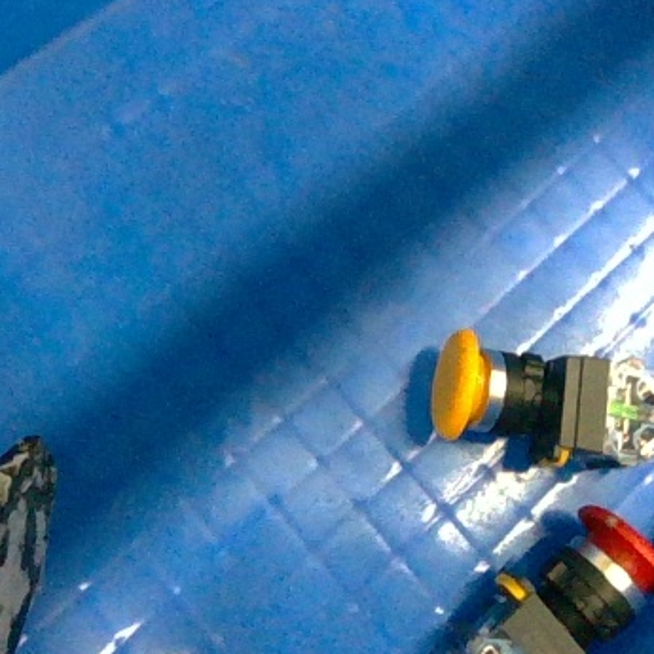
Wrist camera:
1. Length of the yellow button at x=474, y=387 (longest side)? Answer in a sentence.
Judging from the image, the yellow button at x=474, y=387 is about 36mm long.
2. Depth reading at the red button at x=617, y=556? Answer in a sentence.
The red button at x=617, y=556 lies at roughly 239mm from the camera.
